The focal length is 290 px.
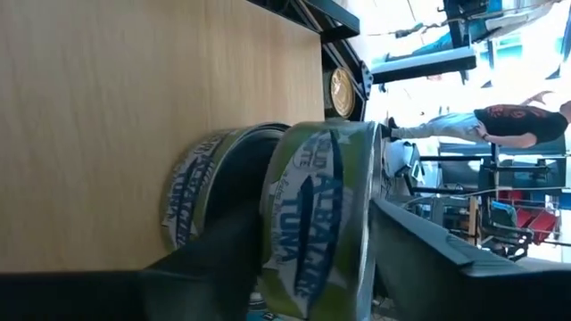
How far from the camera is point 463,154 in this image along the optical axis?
2758 millimetres

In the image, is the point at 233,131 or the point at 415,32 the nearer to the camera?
the point at 233,131

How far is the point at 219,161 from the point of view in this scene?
0.362 feet

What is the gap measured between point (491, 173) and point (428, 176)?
1.939ft

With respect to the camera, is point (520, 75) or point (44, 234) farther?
point (520, 75)

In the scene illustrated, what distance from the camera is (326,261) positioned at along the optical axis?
0.281ft

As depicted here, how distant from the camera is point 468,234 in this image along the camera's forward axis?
230.1 centimetres

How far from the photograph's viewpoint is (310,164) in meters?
0.094

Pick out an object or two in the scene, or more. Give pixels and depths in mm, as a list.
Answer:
- matching tin [201,192]: 107 mm
- green-labelled round tuna tin [317,218]: 88 mm

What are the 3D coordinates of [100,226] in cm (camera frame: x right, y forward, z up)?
(-7.0, 10.5, -2.4)

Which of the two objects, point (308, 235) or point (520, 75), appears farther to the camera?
point (520, 75)

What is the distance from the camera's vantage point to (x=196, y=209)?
0.106 m

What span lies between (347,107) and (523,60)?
364.6cm

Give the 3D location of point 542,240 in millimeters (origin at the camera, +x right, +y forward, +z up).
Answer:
(2147, 2456, -681)

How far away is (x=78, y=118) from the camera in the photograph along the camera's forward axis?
3.94 inches

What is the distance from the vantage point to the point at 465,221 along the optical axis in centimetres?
232.6

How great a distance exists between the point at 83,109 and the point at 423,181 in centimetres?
307.5

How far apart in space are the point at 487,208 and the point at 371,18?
6.591 ft
